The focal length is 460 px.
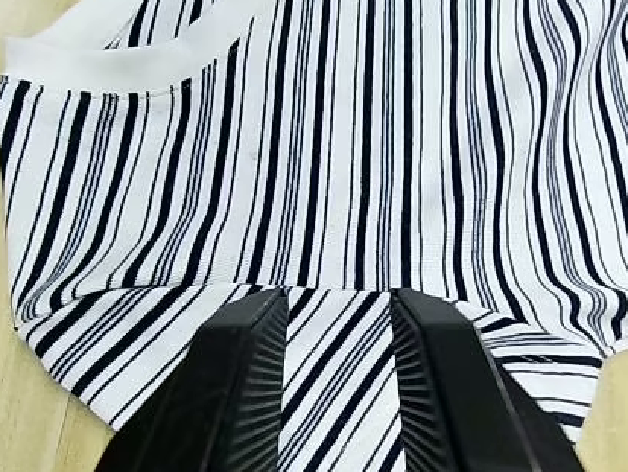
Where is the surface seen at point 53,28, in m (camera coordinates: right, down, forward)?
(-0.099, -0.079, 0.191)

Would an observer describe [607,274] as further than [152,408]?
Yes

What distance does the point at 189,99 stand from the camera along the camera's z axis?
18.7cm

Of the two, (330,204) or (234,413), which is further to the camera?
(330,204)

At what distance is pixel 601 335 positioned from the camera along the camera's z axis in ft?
0.499

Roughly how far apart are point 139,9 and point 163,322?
128 mm

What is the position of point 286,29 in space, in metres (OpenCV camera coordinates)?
(-0.011, -0.085, 0.201)

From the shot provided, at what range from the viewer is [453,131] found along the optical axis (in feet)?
0.605

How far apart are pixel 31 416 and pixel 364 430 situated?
10.3 centimetres

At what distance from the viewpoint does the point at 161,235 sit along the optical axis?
16.4 centimetres

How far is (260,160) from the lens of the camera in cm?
18.0

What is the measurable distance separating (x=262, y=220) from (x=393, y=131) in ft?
0.206

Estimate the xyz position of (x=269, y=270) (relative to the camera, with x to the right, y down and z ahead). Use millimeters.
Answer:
(-15, 12, 160)

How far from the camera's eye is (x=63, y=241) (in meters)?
0.165

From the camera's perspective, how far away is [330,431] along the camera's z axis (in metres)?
0.142

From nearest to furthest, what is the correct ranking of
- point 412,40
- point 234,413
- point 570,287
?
point 234,413 → point 570,287 → point 412,40

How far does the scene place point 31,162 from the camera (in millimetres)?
171

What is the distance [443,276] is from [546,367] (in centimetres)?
4.5

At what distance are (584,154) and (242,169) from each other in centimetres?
13.5

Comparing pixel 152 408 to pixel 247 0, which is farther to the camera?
pixel 247 0

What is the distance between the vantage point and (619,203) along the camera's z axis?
173 mm

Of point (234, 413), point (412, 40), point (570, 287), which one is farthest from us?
point (412, 40)

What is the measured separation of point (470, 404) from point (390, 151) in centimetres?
13.4
